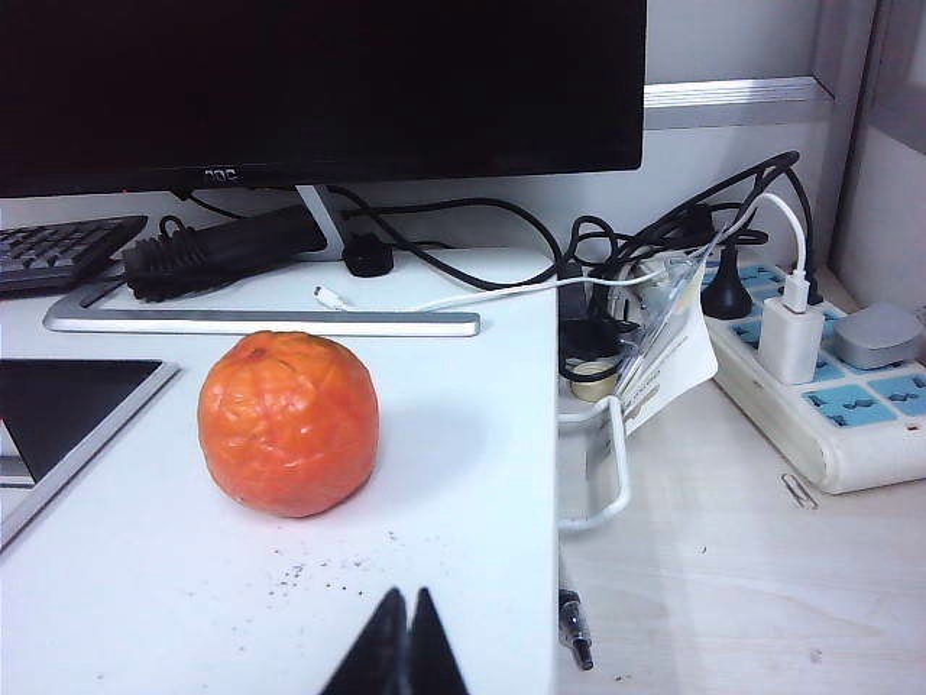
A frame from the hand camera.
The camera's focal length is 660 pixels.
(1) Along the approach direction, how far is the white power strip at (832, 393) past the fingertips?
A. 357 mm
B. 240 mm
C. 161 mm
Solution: B
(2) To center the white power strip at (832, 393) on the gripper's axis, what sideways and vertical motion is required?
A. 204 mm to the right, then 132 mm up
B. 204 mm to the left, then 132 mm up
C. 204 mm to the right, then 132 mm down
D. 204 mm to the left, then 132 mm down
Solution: C
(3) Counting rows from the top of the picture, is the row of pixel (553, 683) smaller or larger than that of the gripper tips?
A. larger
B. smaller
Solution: A
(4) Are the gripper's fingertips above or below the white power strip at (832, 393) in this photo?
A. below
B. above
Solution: A
